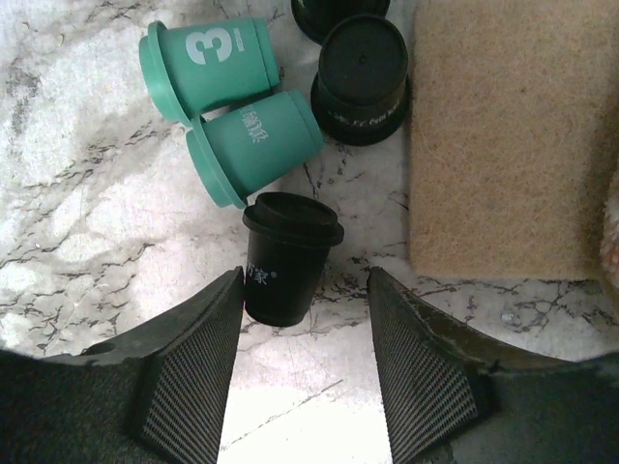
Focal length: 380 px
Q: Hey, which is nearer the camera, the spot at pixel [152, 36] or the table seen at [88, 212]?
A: spot at pixel [152, 36]
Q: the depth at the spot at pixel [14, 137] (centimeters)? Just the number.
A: 17.2
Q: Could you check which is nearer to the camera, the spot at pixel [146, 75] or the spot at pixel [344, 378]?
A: spot at pixel [146, 75]
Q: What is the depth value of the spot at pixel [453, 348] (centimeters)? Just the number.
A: 7.5
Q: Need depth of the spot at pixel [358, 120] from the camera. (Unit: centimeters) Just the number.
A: 12.2
